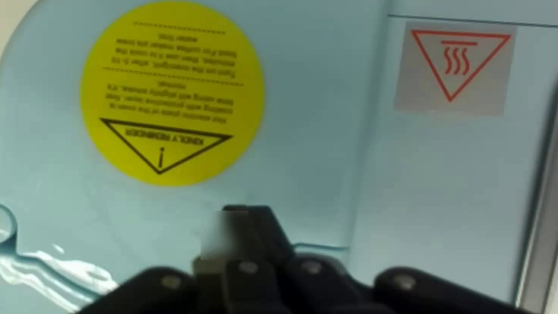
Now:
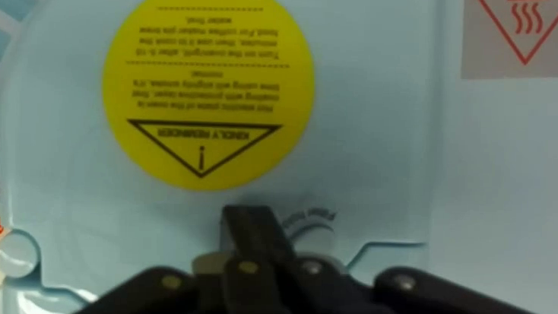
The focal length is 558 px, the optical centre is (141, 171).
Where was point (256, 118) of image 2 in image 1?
[211, 127]
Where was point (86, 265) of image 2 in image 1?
[56, 239]
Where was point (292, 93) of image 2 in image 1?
[243, 109]
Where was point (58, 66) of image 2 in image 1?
[43, 65]
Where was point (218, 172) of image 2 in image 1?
[174, 170]
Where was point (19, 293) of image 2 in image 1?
out of view
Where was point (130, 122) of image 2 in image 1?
[102, 120]
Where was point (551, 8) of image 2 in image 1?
[478, 54]
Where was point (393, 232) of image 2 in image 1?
[319, 236]
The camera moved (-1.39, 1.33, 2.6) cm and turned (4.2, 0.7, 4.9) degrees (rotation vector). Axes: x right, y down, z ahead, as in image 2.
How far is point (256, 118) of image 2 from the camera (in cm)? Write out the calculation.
Same point in image 1: (211, 127)
Lens distortion: small
Without the rotation = (211, 127) rotated by (-4.2, -0.7, -4.9) degrees = (202, 162)
Disparity in x = 202 - 256 = -54 px
Pixels from centre = 202 - 141 = 61 px
Depth = (focal length * move right - pixels from centre * move ahead) / disparity = (558 * (-1.39) - 61 * 2.6) / (-54) = (-775.62 - 158.6) / (-54) = -934.22 / (-54) = 17.3 cm
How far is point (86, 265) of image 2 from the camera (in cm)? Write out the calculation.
Same point in image 1: (56, 239)
Lens distortion: small
Without the rotation = (56, 239) rotated by (-4.2, -0.7, -4.9) degrees = (56, 289)
Disparity in x = 56 - 86 = -30 px
Pixels from centre = 56 - 141 = -85 px
Depth = (focal length * move right - pixels from centre * move ahead) / disparity = (558 * (-1.39) - (-85) * 2.6) / (-30) = (-775.62 - (-221)) / (-30) = -554.62 / (-30) = 18.5 cm
